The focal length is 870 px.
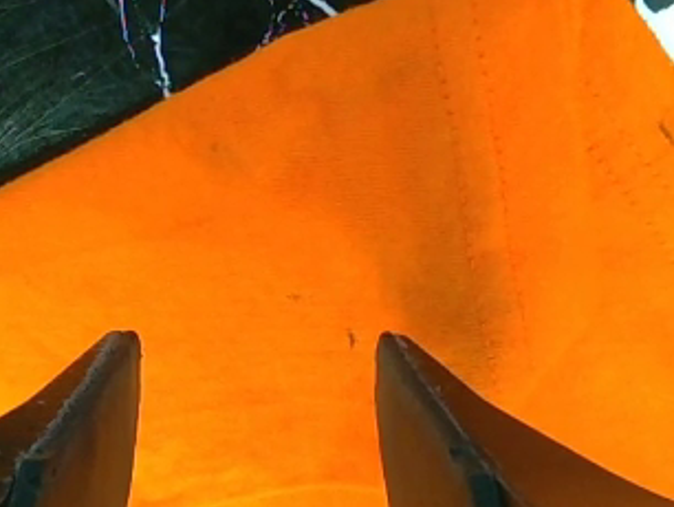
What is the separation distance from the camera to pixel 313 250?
0.163 metres

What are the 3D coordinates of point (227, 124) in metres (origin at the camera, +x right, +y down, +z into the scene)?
(-0.020, -0.023, 0.153)

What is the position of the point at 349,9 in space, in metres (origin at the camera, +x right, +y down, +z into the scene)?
(0.002, -0.042, 0.150)

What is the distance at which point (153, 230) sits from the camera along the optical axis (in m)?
0.163

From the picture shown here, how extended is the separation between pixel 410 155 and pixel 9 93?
0.075 m

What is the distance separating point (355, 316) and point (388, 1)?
0.059 metres

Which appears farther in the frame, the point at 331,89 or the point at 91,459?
the point at 331,89

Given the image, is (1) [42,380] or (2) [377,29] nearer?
(2) [377,29]

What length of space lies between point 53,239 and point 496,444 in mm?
100

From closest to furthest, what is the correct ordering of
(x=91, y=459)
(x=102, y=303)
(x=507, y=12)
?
(x=91, y=459)
(x=507, y=12)
(x=102, y=303)

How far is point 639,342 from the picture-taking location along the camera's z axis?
17.7 centimetres

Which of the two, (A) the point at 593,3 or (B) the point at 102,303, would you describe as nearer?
(A) the point at 593,3

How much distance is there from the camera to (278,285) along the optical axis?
0.167 metres

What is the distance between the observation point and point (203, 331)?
173 mm

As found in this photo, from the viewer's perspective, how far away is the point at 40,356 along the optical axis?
0.174 m

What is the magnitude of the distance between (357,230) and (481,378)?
4.0 cm

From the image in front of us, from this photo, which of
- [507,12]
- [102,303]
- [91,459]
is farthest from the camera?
[102,303]

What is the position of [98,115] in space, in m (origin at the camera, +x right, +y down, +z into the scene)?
(-0.045, -0.026, 0.159)

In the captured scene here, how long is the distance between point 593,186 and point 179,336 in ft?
0.278

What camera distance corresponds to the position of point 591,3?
149 mm

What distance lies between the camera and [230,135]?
0.505 ft

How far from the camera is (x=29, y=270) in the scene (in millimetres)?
164

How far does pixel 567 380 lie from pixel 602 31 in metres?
0.070
